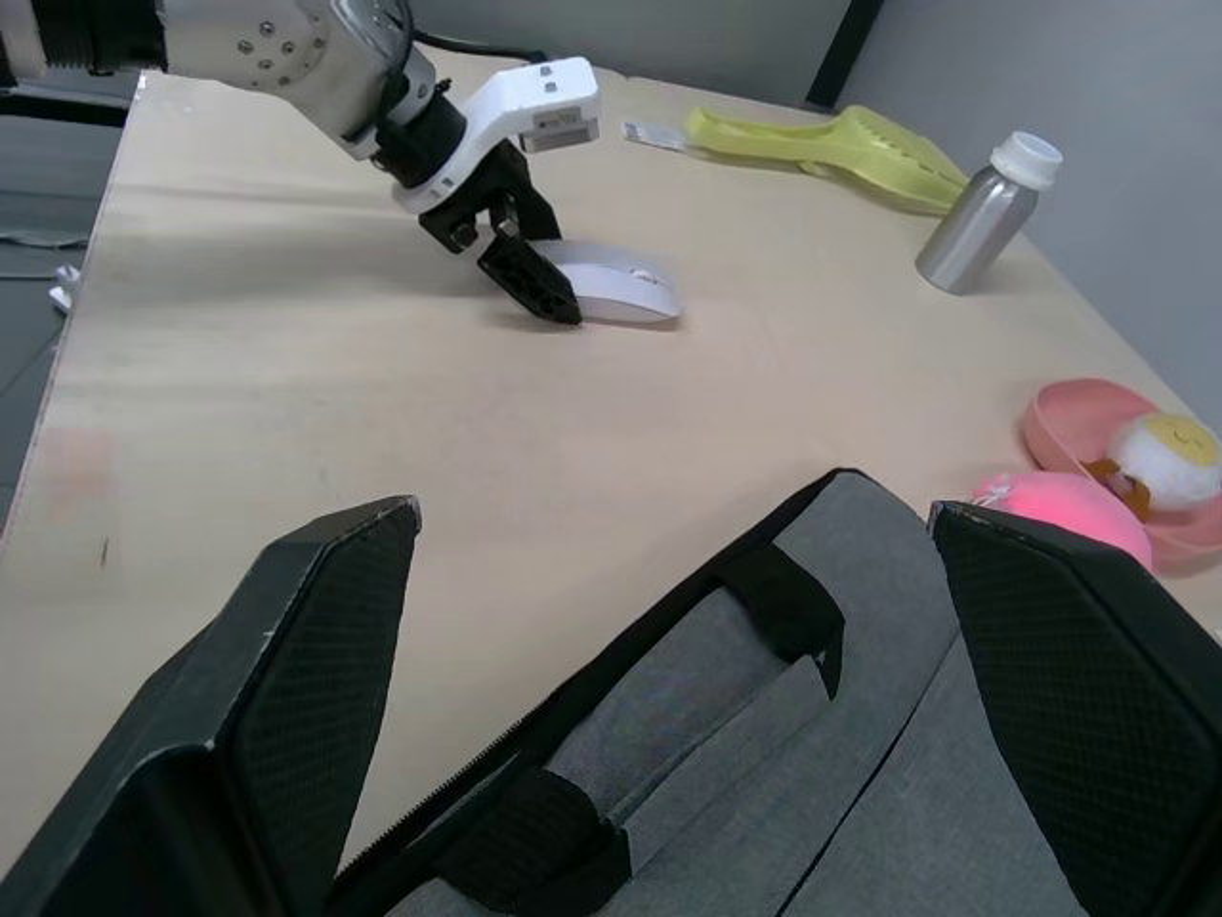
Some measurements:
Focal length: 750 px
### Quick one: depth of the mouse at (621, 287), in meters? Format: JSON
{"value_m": 0.434}

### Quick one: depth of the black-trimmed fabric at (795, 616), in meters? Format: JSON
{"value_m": 0.284}

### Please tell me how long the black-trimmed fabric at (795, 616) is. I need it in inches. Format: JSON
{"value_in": 2.2}

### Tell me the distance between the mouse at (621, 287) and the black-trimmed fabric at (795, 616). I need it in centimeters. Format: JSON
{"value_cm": 22.6}

